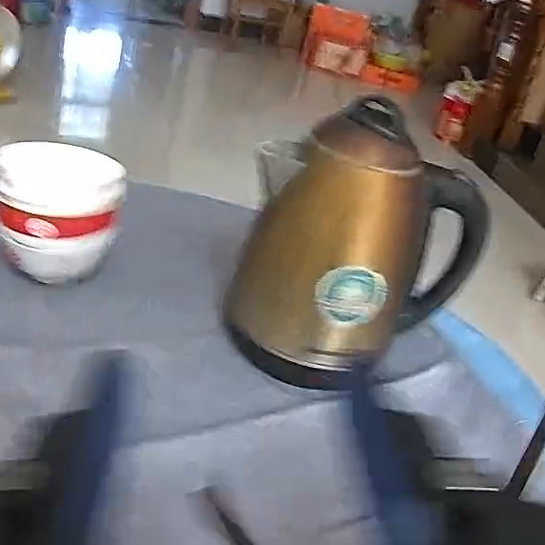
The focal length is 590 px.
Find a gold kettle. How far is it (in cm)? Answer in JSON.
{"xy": [317, 299], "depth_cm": 43.8}
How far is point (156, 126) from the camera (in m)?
2.540
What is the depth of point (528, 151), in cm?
292.0
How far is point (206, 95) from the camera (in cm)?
307.0
